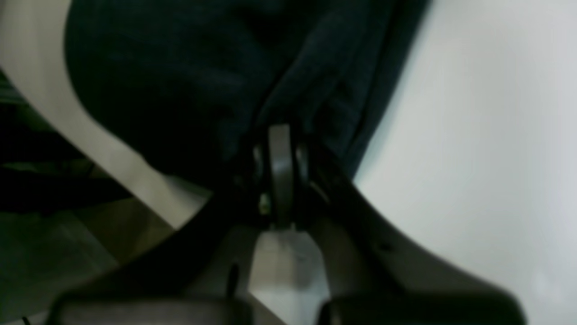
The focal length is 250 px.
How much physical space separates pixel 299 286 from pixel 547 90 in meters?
0.131

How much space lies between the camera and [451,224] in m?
0.100

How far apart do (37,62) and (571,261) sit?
16.15 inches

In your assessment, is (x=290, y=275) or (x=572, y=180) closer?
(x=572, y=180)

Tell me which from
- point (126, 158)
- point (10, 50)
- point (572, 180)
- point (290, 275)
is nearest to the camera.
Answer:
point (572, 180)

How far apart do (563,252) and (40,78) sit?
1.289 feet

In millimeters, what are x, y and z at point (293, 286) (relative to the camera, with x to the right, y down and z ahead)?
(2, 64, 128)

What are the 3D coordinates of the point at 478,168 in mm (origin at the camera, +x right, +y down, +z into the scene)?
(74, 2, 96)

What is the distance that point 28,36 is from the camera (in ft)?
0.823

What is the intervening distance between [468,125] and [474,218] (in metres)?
0.037

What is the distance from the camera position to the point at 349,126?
0.113 m

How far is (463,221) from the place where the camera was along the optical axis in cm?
9.8

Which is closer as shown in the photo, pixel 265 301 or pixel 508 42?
pixel 508 42

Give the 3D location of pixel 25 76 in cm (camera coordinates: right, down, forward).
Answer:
(-27.6, -9.1, 25.3)

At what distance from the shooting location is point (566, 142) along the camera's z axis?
85 millimetres

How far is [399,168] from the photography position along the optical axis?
0.108m

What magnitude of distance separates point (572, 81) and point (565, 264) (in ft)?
0.212

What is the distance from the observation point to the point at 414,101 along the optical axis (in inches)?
4.14

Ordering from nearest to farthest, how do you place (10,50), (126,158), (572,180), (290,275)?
1. (572,180)
2. (290,275)
3. (126,158)
4. (10,50)

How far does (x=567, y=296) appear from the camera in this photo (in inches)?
3.38

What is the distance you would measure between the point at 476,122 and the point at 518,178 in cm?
2.5

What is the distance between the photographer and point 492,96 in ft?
0.307

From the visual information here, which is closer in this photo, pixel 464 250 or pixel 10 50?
pixel 464 250
